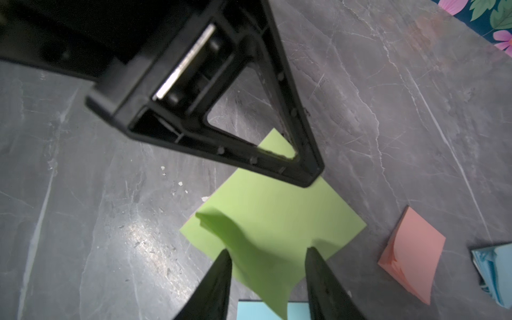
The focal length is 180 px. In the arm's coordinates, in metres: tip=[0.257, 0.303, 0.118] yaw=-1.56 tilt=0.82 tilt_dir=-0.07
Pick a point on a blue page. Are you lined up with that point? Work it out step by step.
Blue page: at (249, 307)
Going straight down, the gripper lands at: (256, 242)
Offset right in the image ≈ -0.006 m
Offset up in the image ≈ -0.055 m
Image right, in the arm's axes = (cos(yaw), sin(yaw)) = (cos(-1.56), sin(-1.56)) = (0.011, -1.000)
Image up, in the arm's axes = (-sin(yaw), cos(yaw)) = (1.000, 0.011)
Move = offset right × image right + offset up × image up = -0.006 × (0.011, -1.000) + (-0.055) × (1.000, 0.011) = (-0.055, 0.005) m
Target = tip + move = (0.257, 0.303) + (-0.055, 0.005) = (0.202, 0.308) m
Distance to move = √((-0.055)² + 0.005²) = 0.055 m
Lined up (within 0.02 m)? 0.055 ≥ 0.02, so no
